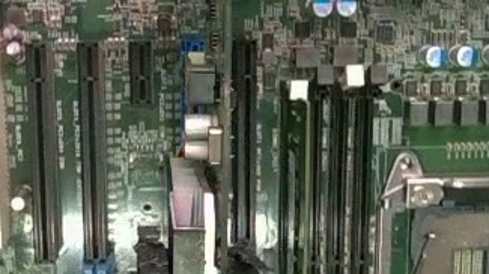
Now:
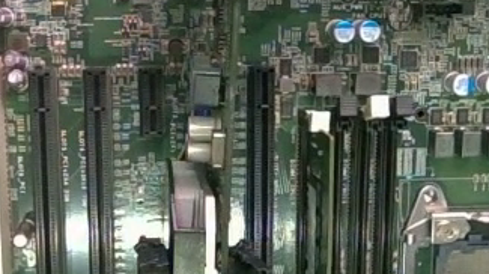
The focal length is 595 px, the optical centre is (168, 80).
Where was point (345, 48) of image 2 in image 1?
[324, 23]
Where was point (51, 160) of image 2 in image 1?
[47, 128]
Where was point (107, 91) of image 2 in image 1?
[100, 62]
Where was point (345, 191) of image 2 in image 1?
[325, 159]
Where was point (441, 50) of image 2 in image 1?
[415, 25]
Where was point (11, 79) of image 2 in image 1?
[9, 51]
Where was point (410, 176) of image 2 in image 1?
[386, 145]
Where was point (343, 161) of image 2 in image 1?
[323, 130]
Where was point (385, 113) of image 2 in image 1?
[361, 82]
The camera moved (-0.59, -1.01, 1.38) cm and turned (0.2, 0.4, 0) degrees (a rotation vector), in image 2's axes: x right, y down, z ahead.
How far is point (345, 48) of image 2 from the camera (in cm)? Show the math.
In image 1: (324, 23)
Lens distortion: small
Corrected for the turn = (324, 23) rotated by (-0.2, -0.4, 0) degrees = (320, 25)
Shift in x = 320 - 345 = -25 px
Pixels from centre = 320 - 168 = 152 px
Depth = (focal length × move right - pixels from centre × move ahead) / shift = (595 × (-0.59) - 152 × 1.38) / (-25) = (-351.05 - 209.76) / (-25) = -560.81 / (-25) = 22.4 cm
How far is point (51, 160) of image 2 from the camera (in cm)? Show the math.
In image 1: (47, 128)
Lens distortion: small
Corrected for the turn = (47, 128) rotated by (-0.2, -0.4, 0) degrees = (43, 130)
Shift in y = 130 - 160 = -30 px
Pixels from centre = 130 - 80 = 50 px
Depth = (focal length × move down - pixels from centre × move ahead) / shift = (595 × (-1.01) - 50 × 1.38) / (-30) = (-600.95 - 69) / (-30) = -669.95 / (-30) = 22.3 cm
